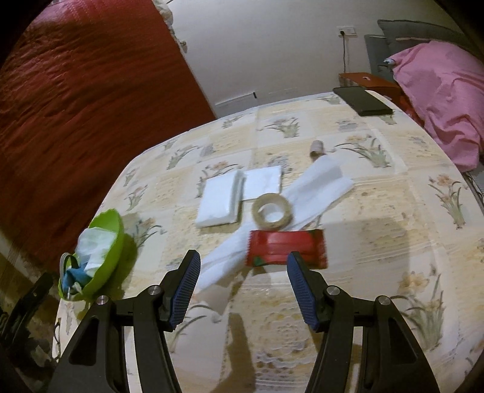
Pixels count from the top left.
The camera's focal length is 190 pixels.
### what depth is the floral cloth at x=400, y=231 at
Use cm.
12.5 cm.

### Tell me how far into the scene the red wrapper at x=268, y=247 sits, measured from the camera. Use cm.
16.1 cm.

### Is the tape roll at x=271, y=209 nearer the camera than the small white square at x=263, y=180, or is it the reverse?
The tape roll.

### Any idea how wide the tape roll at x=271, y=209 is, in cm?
3.9 cm.

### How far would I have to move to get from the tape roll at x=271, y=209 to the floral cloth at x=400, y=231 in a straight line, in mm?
135 mm.

